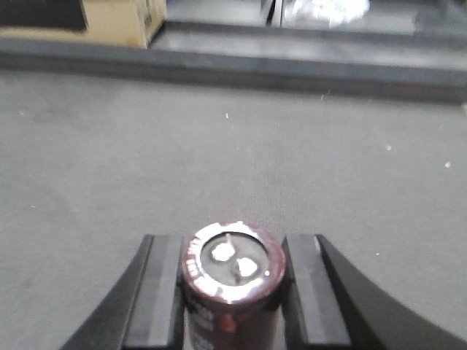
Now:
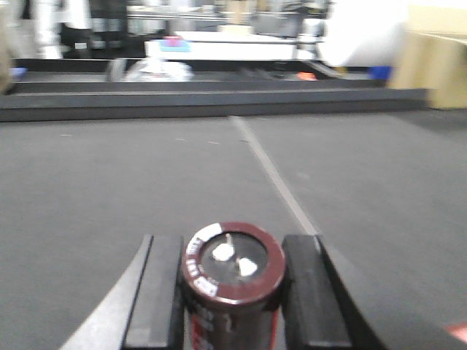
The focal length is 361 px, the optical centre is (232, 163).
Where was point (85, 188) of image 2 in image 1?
[73, 175]
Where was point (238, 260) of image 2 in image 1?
moved
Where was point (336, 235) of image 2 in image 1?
[403, 244]
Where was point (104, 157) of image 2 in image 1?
[96, 125]
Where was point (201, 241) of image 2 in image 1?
moved
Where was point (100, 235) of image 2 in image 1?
[92, 251]
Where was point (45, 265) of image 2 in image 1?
[21, 303]
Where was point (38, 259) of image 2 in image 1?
[11, 294]
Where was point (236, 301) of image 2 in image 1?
moved
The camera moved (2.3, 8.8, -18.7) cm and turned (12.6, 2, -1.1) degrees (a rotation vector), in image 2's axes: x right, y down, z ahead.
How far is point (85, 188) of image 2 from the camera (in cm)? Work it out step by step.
In image 1: (73, 175)
Lens distortion: small
With the camera's turn undone = (73, 175) rotated by (-12.6, -2, 1.1) degrees = (51, 254)
Disparity in y = 254 - 188 = 66 px
Pixels from centre = 254 - 163 = 91 px
Depth = (focal length * move down - pixels from centre * move ahead) / disparity = (361 * 8.8 - 91 * (-18.7)) / 66 = (3176.8 - (-1701.7)) / 66 = 4878.5 / 66 = 73.9 cm
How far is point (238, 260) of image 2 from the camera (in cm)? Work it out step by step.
In image 1: it moved, so can't triangulate
Depth ~ 10.5 cm
